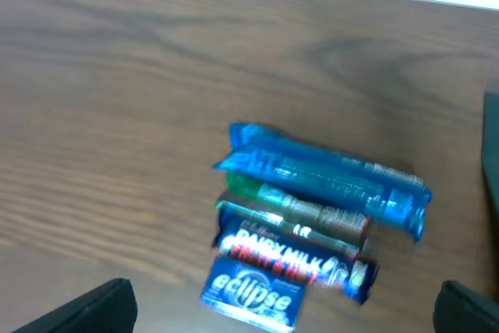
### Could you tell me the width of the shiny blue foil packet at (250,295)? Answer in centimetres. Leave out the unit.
4.0

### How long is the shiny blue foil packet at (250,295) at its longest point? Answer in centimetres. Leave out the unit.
7.6

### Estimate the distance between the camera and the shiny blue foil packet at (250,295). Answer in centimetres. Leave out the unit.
25.7

